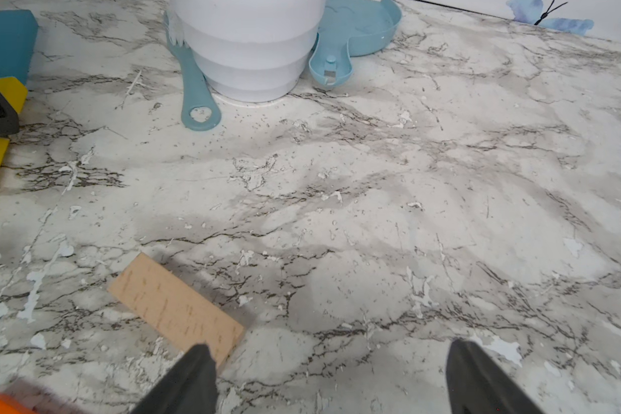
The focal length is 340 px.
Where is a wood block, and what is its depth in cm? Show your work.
Pixel: (152, 292)
Edge pixels: (123, 271), (230, 352)
Size in the image = √((230 − 123)² + (352 − 271)²) = 134 px
Real size ≈ 7.4 cm
Distance = focal length × real size ÷ size in the image = 340 × 7.4 ÷ 134 = 18.8 cm
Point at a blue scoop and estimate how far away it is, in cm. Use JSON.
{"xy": [360, 22], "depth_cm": 39.3}
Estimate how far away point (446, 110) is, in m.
0.331
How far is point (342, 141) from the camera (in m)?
0.289
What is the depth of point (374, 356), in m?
0.197
